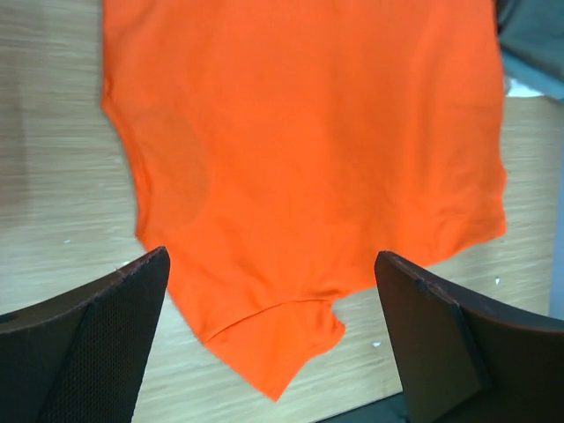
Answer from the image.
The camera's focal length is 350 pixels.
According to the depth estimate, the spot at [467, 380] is 7.9 cm from the camera.
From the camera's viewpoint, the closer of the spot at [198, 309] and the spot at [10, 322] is the spot at [10, 322].
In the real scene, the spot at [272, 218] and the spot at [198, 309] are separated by 13.9 cm, point to point.
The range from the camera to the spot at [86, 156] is 34.5 cm.
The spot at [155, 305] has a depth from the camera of 13.1 cm.
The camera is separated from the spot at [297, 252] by 45.1 cm.
